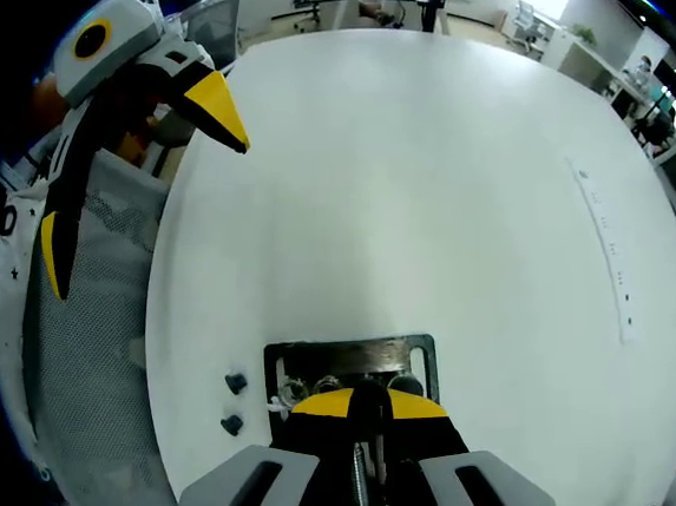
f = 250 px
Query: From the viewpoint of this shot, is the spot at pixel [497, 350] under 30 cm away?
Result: yes
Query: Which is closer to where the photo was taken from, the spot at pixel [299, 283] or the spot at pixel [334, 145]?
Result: The spot at pixel [299, 283], it seems.
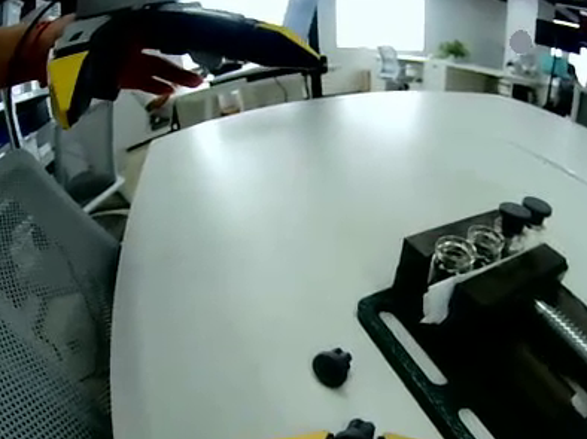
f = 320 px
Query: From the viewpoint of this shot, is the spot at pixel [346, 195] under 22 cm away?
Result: no
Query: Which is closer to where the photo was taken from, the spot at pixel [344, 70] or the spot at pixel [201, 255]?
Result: The spot at pixel [201, 255], it seems.
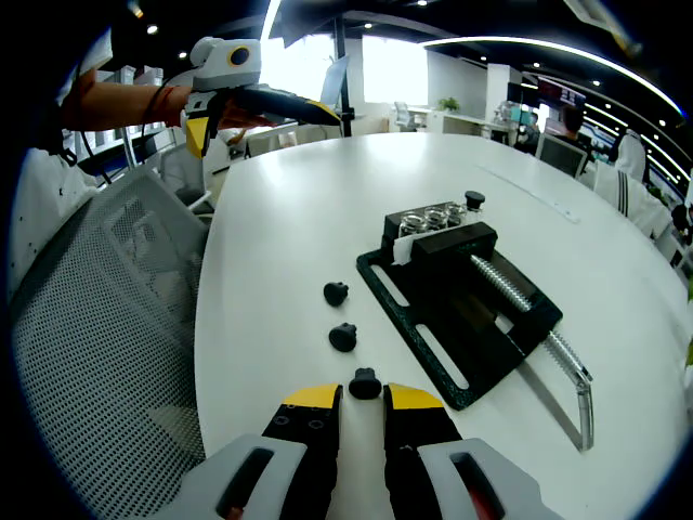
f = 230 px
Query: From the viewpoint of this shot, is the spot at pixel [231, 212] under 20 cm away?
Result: no
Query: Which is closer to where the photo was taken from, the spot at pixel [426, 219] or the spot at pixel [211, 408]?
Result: The spot at pixel [211, 408], it seems.
